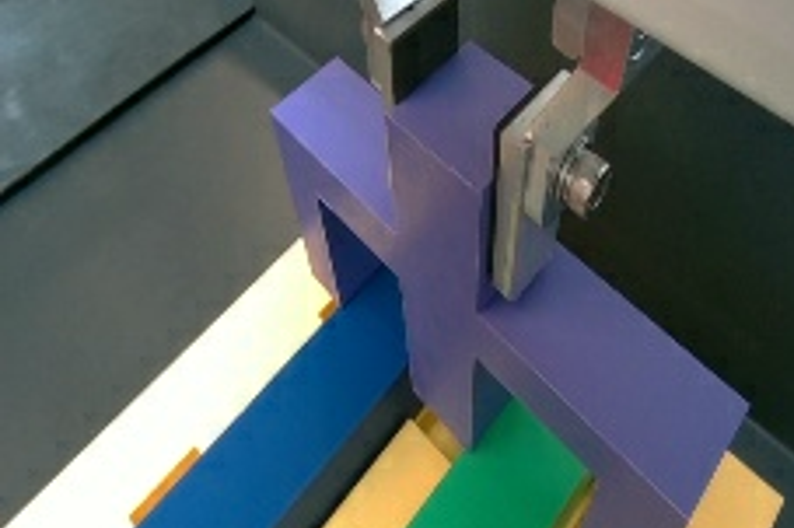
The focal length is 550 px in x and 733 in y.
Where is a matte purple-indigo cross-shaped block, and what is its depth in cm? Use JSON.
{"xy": [407, 190], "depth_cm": 14.1}
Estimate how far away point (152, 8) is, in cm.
42.9
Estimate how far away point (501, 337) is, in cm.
14.2
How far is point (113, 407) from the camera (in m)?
0.308
